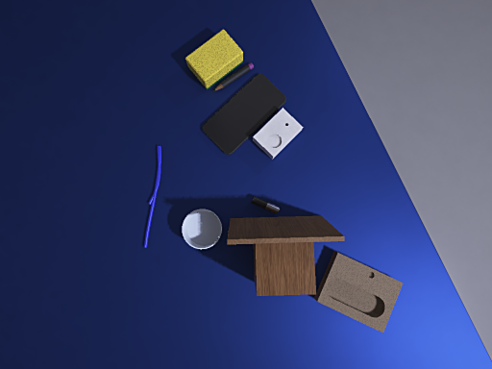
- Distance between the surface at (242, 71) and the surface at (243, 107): 2.7 inches
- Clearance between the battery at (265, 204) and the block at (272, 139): 3.0 inches
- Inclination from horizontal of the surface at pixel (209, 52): 0 deg
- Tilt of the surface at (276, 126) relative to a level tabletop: 0 deg
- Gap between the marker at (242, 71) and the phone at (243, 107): 0.6 inches
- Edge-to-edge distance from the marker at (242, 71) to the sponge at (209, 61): 0.3 inches
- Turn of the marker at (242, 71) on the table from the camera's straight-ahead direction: 51 deg
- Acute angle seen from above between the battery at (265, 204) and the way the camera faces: 69 deg
